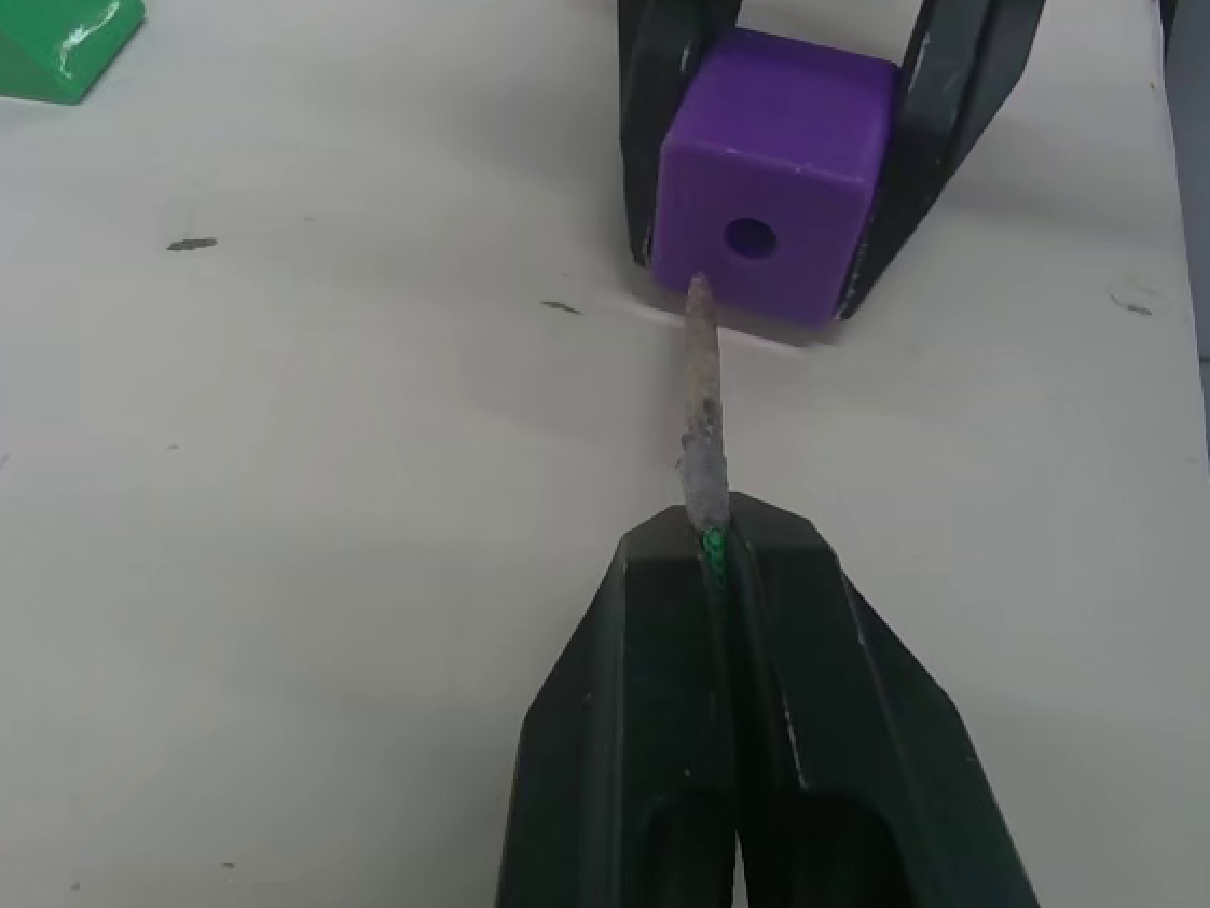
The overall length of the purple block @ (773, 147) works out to 0.040 metres.
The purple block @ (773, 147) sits 0.113 metres from the camera.
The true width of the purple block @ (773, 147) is 0.028 metres.
